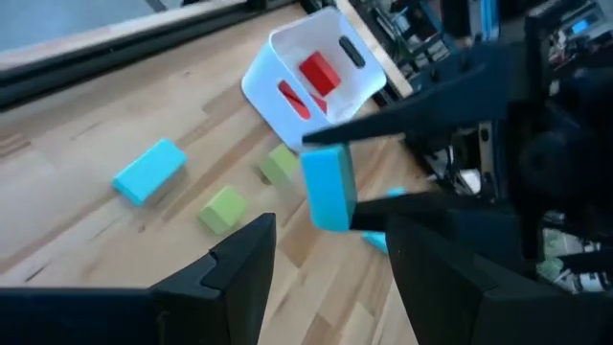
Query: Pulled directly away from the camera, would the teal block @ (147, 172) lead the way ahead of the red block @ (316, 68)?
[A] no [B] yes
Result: A
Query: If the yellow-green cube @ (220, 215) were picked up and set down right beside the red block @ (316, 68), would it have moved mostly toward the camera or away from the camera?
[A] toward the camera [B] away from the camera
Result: B
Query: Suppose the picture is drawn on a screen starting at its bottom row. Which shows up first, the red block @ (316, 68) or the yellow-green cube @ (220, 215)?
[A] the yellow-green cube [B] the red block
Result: A
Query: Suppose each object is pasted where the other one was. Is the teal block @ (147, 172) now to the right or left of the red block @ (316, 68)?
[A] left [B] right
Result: B
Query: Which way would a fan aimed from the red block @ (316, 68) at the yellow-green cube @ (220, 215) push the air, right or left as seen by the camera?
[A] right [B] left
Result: B
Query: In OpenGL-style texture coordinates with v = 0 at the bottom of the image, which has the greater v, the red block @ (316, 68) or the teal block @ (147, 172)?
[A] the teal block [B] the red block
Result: B
